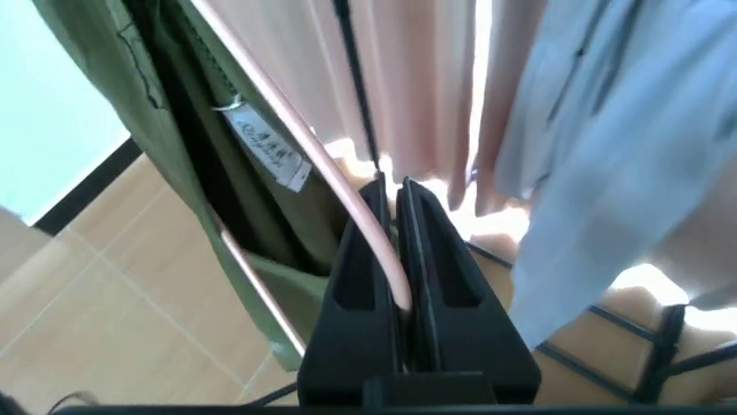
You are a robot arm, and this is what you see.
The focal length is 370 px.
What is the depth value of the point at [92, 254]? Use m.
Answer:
1.36 m
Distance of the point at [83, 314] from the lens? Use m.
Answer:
1.26 m
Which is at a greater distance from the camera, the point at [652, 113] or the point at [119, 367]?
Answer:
the point at [119, 367]
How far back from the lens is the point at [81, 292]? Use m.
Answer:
1.30 m
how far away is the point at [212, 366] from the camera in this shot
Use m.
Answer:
1.09 m
